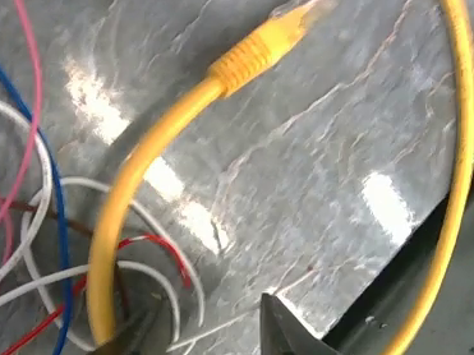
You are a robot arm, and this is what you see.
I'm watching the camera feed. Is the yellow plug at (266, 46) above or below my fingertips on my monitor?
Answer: Above
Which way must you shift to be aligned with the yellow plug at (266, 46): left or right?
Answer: Right
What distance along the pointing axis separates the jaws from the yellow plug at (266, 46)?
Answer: 1.7 in
